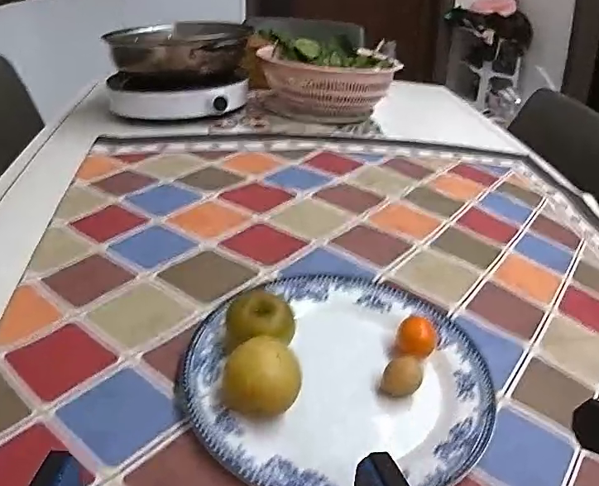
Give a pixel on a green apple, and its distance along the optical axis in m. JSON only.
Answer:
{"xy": [260, 319], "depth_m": 0.333}

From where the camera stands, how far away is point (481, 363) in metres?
0.356

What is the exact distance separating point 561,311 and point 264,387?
12.84 inches

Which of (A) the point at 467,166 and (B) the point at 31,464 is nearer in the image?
(B) the point at 31,464

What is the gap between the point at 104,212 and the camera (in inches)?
21.12

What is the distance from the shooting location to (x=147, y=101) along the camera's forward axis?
2.530 feet

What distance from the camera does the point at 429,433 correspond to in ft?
1.012

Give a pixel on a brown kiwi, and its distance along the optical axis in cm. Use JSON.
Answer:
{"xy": [403, 378], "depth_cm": 32.8}

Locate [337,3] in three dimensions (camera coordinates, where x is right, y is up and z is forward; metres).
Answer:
(0.220, 1.168, 2.284)

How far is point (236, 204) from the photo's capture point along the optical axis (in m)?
0.568

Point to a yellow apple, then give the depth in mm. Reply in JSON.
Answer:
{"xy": [262, 377], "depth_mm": 289}

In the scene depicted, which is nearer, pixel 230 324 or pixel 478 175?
pixel 230 324

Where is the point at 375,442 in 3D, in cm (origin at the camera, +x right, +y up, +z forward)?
(5.0, -12.3, 30.0)

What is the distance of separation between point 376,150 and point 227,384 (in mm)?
548

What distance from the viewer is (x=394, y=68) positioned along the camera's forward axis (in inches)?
32.22

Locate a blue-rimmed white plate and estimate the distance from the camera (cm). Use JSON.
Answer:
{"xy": [469, 431], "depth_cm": 30.3}

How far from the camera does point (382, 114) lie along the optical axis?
3.099 ft

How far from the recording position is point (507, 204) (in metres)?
0.651

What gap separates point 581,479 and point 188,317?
0.322 meters

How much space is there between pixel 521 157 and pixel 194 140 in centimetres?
56.1

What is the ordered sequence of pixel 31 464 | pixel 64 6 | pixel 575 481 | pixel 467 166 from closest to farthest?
pixel 31 464 → pixel 575 481 → pixel 467 166 → pixel 64 6

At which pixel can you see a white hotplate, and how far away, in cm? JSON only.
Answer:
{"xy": [179, 96], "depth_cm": 76.7}
